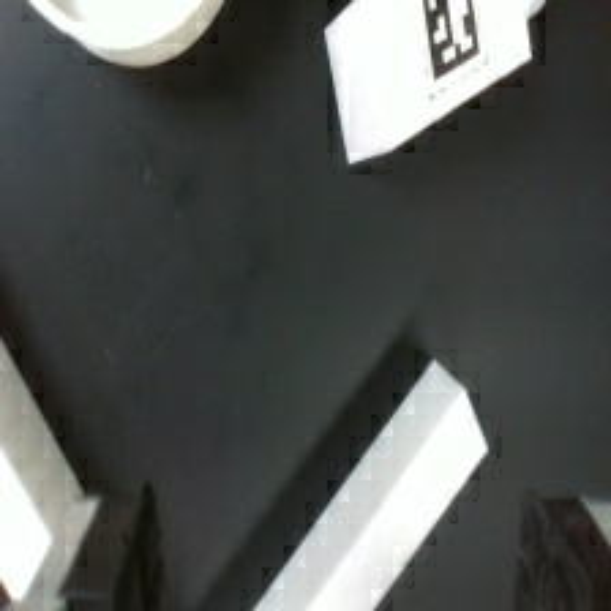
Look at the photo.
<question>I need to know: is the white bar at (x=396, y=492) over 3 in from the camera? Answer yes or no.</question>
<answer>yes</answer>
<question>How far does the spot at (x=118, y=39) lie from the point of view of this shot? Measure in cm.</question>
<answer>15.3 cm</answer>
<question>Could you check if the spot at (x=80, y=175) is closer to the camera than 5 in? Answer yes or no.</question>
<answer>no</answer>
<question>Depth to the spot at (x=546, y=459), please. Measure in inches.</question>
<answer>9.3 in</answer>
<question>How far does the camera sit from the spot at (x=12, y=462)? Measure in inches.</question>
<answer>6.3 in</answer>
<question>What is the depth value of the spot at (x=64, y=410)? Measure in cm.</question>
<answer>19.0 cm</answer>
